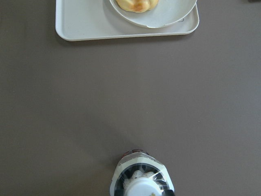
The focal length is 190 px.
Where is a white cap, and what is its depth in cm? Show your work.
Location: (142, 188)
Edges: (127, 186), (158, 186)
Span in pixels = 158 − 127 = 31 px
Actual span ≈ 2.9 cm
Depth = focal length × actual span / span in pixels = 190 × 2.9 / 31 = 17.8 cm
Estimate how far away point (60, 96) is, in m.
0.374
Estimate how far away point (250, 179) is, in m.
0.343
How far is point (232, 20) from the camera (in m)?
0.418
